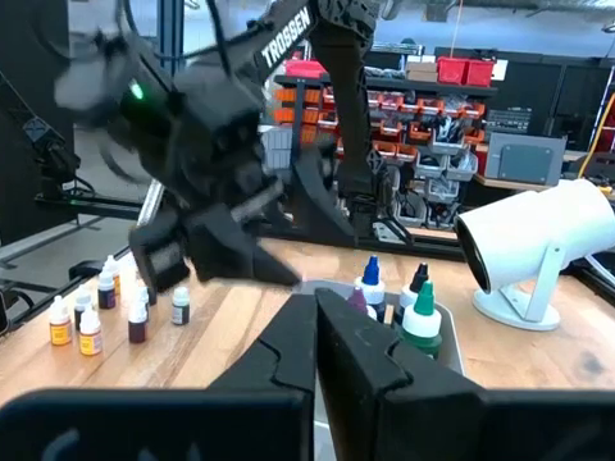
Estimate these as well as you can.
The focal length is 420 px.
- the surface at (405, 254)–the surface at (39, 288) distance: 81.0in.
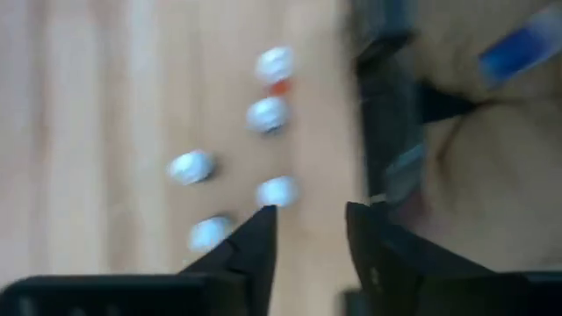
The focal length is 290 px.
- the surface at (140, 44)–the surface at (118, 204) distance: 4.6in.
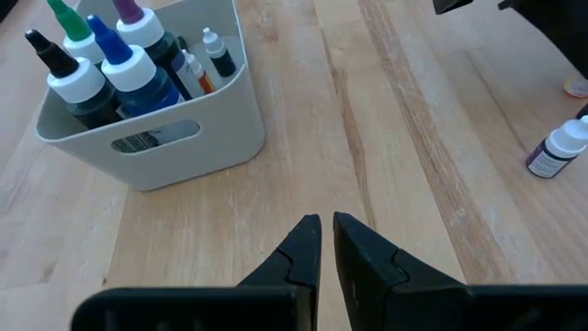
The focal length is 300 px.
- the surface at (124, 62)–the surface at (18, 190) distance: 7.9in.
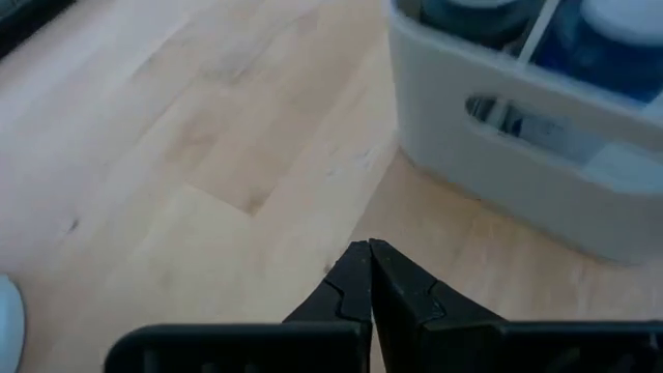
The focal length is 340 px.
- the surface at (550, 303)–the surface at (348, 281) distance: 4.0in.
